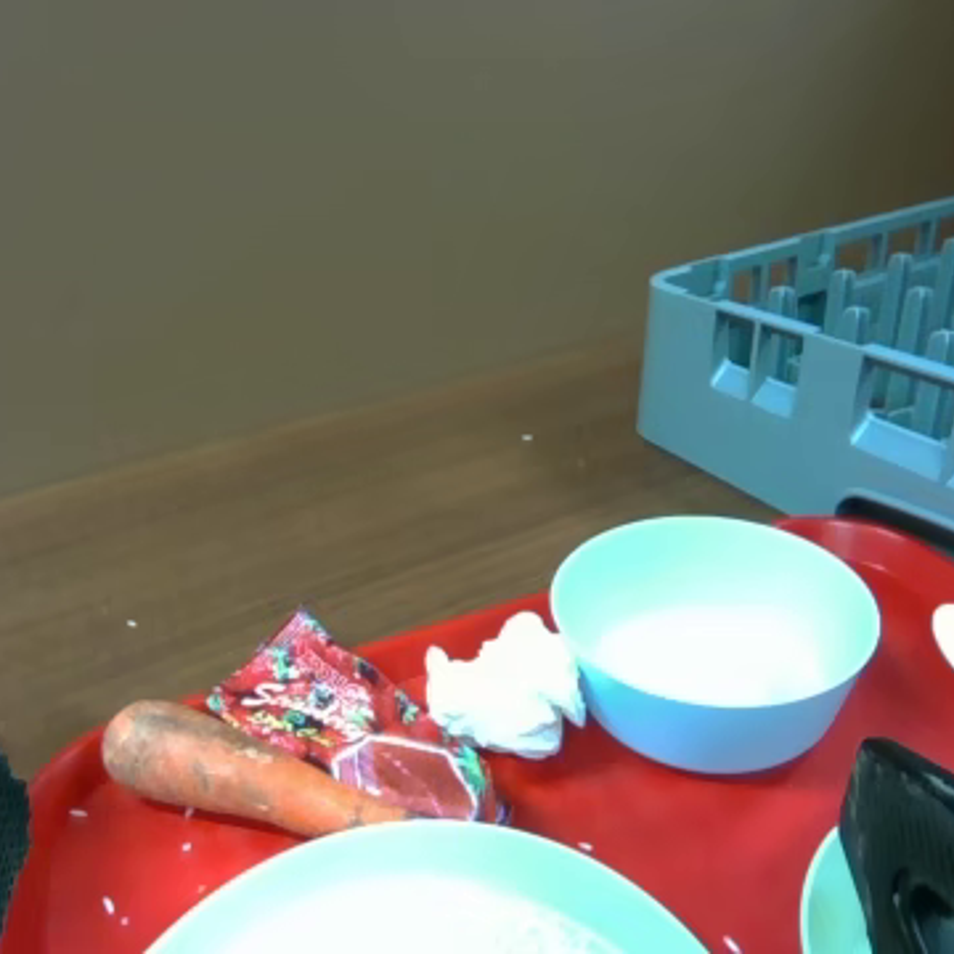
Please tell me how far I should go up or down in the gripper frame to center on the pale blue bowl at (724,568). down by 127mm
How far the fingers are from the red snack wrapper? 259mm
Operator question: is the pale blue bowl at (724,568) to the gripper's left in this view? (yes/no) no
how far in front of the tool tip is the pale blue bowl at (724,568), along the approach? 248mm
